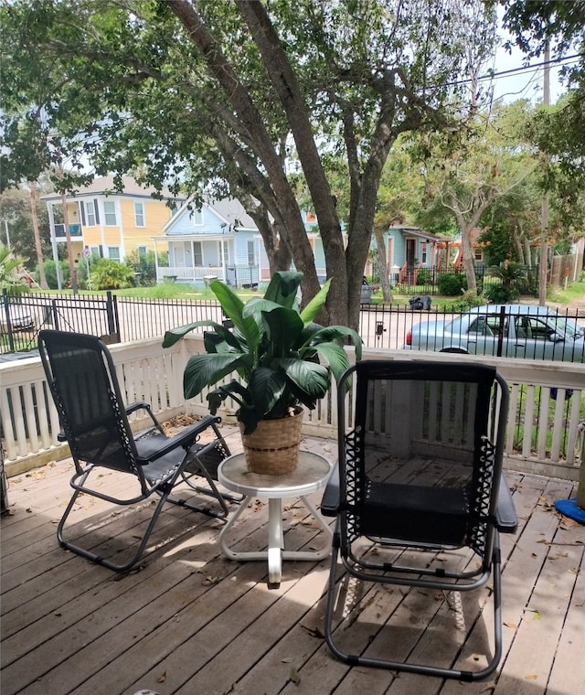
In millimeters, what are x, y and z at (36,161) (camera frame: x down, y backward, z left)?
(-2071, -5703, 2855)

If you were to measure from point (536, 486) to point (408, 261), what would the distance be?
73.6 feet

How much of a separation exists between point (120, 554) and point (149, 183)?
215 inches

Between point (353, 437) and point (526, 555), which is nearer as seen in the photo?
point (353, 437)

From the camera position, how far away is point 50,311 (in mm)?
7859

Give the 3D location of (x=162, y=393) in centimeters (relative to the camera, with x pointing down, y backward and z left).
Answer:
(40, -446, 114)

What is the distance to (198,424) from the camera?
2584 millimetres

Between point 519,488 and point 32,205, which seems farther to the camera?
point 32,205

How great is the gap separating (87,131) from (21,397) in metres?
3.98

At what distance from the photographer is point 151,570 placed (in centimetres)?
238

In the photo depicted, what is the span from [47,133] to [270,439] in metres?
5.26

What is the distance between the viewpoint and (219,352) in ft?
7.76

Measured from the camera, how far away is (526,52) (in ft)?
14.6

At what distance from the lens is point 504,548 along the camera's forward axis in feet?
8.41

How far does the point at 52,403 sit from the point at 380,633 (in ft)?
9.04

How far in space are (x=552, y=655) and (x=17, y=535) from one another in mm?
2540

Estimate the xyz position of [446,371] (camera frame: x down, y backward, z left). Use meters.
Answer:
(0.08, -1.71, -0.51)

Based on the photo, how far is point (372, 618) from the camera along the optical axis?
2.04 metres

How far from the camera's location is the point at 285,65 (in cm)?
464

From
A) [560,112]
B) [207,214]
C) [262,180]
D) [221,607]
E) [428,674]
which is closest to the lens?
[428,674]

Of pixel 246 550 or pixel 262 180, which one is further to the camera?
pixel 262 180

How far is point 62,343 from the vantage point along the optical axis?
2441 mm

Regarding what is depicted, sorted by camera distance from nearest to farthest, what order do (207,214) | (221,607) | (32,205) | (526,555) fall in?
(221,607)
(526,555)
(32,205)
(207,214)
